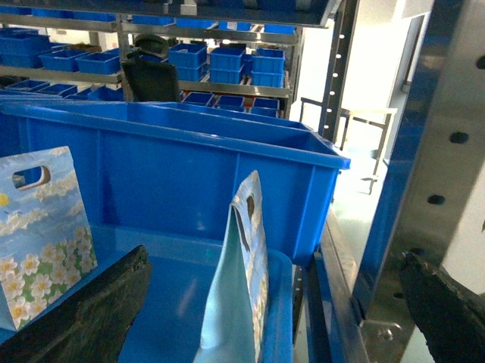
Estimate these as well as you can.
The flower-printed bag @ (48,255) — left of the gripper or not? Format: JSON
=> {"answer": true}
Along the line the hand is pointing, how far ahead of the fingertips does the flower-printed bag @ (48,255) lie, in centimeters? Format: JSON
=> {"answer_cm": 14.9}
